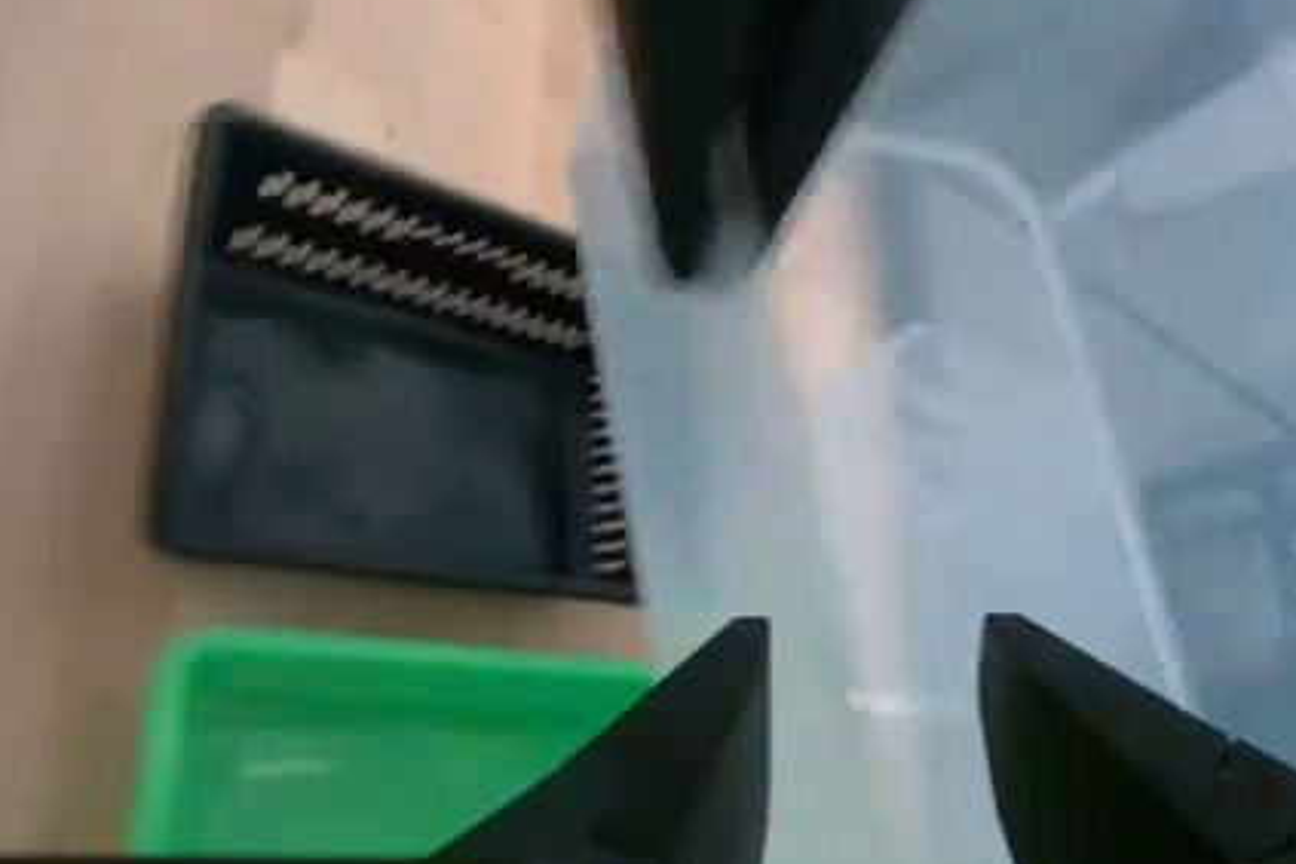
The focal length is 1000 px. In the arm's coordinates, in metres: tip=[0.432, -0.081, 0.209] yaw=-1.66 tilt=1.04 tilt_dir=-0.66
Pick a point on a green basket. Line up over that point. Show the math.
Green basket: at (338, 749)
Spot straight below the gripper: (256, 820)
Error right in the picture ~ 0.016 m
Error up in the picture ~ 0.021 m
Picture right, in the arm's axes = (cos(yaw), sin(yaw)) = (cos(-1.66), sin(-1.66)) = (-0.089, -0.996)
Picture up, in the arm's axes = (-sin(yaw), cos(yaw)) = (0.996, -0.089)
Move = error right * picture right + error up * picture up = 0.016 * (-0.089, -0.996) + 0.021 * (0.996, -0.089) = (0.019, -0.018) m
Goal = tip + move = (0.432, -0.081) + (0.019, -0.018) = (0.451, -0.099) m
Length of the move = sqrt(0.019**2 + (-0.018)**2) = 0.026 m
Lined up to begin with (within 0.02 m)? 0.026 >= 0.02, so no
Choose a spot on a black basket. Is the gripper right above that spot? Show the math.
Black basket: at (387, 448)
Spot straight below the gripper: (256, 820)
Error right in the picture ~ 0.012 m
Error up in the picture ~ 0.109 m
Picture right, in the arm's axes = (cos(yaw), sin(yaw)) = (cos(-1.66), sin(-1.66)) = (-0.089, -0.996)
Picture up, in the arm's axes = (-sin(yaw), cos(yaw)) = (0.996, -0.089)
Move = error right * picture right + error up * picture up = 0.012 * (-0.089, -0.996) + 0.109 * (0.996, -0.089) = (0.107, -0.022) m
Goal = tip + move = (0.432, -0.081) + (0.107, -0.022) = (0.539, -0.103) m
Length of the move = sqrt(0.107**2 + (-0.022)**2) = 0.109 m
Lined up (within 0.02 m)? 0.109 >= 0.02, so no
